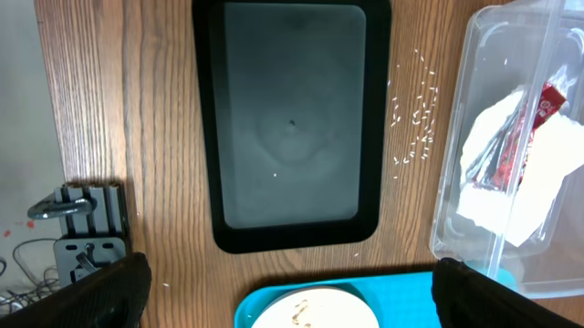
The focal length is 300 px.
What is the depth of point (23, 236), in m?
0.99
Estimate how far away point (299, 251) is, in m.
0.38
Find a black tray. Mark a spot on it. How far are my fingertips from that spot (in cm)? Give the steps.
Where the fingertips would meet: pixel (290, 269), depth: about 9.5 cm
Black tray: pixel (293, 55), depth: about 31.6 cm
Forward = object depth - fingertip depth = 31.6 - 9.5 = 22.1 cm
Right of the fingertips: about 0.1 cm
Down from the fingertips: about -15.1 cm
Straight-line distance = sqrt(forward^2 + right^2 + down^2) = sqrt(22.1^2 + 0.1^2 + (-15.1)^2) = 26.8 cm
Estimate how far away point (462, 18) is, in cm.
33.6
